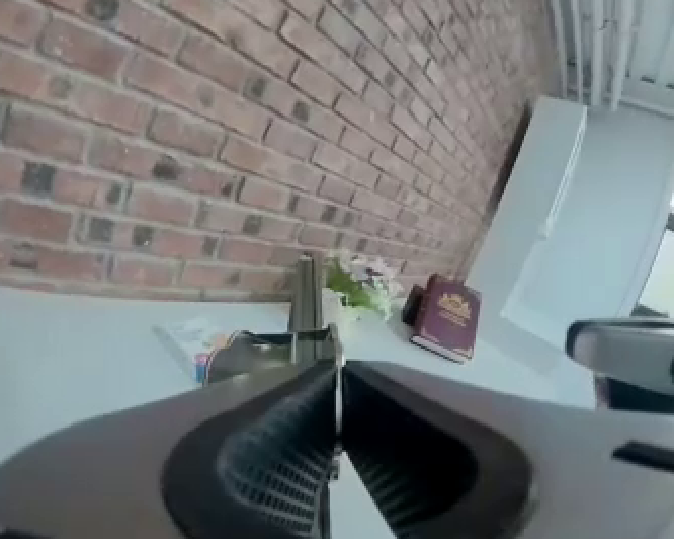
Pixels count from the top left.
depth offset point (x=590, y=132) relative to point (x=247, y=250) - 1338 millimetres
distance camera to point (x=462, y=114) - 914 millimetres
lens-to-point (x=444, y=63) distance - 718 millimetres
